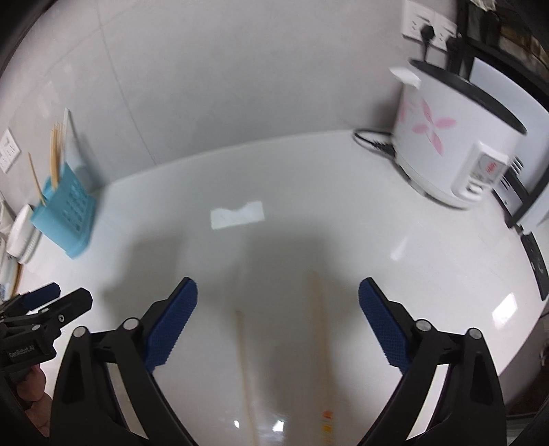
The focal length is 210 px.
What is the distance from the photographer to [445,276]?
0.226 m

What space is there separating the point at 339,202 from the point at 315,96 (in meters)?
0.210

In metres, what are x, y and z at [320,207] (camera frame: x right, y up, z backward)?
(0.057, 0.026, -0.308)

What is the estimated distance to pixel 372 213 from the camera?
0.297m

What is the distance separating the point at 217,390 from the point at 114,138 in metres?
0.455

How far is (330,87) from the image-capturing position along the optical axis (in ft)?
1.075

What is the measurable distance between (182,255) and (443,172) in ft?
1.324

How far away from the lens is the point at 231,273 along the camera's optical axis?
255mm

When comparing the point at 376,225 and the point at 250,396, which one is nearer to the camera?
the point at 250,396

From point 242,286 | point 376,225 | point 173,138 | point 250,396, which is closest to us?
point 250,396

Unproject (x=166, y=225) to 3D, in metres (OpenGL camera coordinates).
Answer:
(-0.185, -0.001, -0.305)

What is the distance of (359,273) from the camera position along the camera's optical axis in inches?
9.63

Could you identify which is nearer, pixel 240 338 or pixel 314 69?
pixel 240 338

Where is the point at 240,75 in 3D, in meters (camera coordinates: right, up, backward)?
(-0.069, 0.247, -0.281)

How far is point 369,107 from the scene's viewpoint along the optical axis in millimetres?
372

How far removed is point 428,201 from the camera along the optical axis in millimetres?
307

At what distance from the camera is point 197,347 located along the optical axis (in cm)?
20.0

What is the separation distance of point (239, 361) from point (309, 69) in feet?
1.438

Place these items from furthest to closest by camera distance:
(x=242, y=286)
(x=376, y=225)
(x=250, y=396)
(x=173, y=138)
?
(x=173, y=138) → (x=376, y=225) → (x=242, y=286) → (x=250, y=396)

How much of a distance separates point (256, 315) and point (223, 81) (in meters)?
0.353

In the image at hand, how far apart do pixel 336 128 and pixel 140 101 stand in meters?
0.395

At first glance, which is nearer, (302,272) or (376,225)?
(302,272)

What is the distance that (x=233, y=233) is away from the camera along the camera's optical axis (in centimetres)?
29.0
